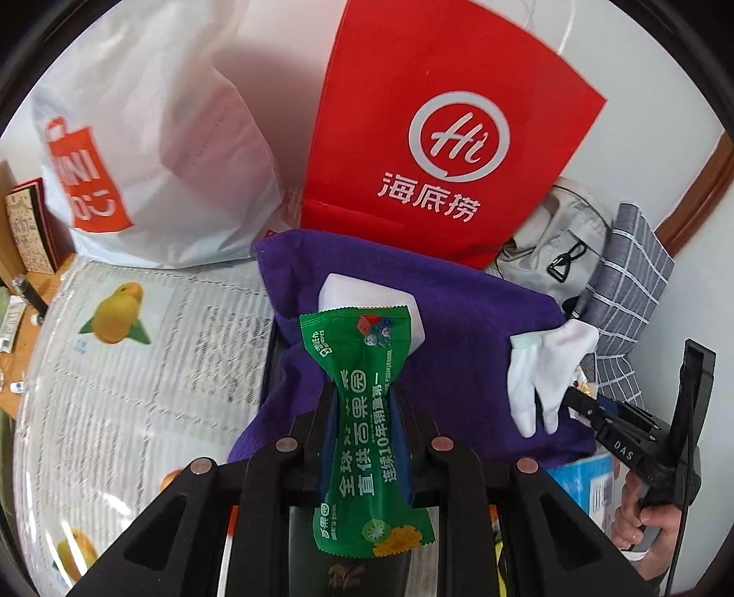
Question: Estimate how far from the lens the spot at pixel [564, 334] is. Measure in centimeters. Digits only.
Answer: 22.5

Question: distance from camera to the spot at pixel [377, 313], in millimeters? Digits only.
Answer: 121

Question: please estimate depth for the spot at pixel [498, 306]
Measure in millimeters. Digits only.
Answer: 307

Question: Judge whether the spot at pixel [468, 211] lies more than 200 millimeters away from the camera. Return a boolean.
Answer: true

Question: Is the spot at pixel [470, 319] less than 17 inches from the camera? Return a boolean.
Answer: true

